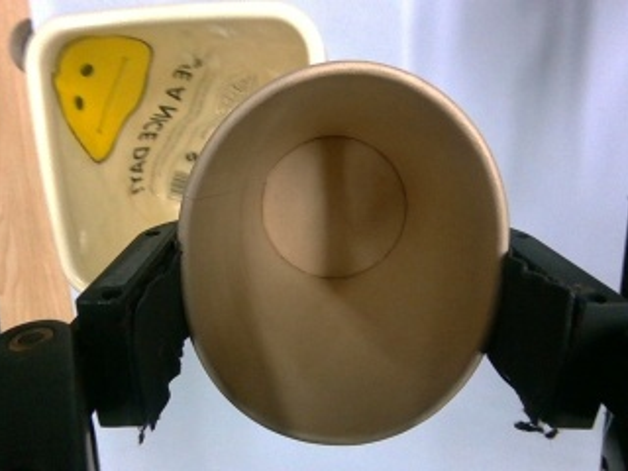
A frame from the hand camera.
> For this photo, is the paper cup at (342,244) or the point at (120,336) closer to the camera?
point at (120,336)
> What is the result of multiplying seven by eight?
Fifty-six
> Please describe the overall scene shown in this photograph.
Two black gripper fingers hold a round, light brown container, seen from above its open rim. Behind it, at the upper left, is a cream-coloured square container with a yellow face design and dark lettering. A pale surface fills much of the background, with a strip of wood-like material along the left edge.
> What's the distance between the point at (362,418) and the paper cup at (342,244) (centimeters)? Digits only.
7.6
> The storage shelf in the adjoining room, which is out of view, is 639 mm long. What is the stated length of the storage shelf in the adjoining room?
639 mm
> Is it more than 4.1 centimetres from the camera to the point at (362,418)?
Yep.
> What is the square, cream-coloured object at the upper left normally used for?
It is normally used for holding or storing items.
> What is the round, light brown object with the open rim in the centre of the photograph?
It appears to be a paper cup.
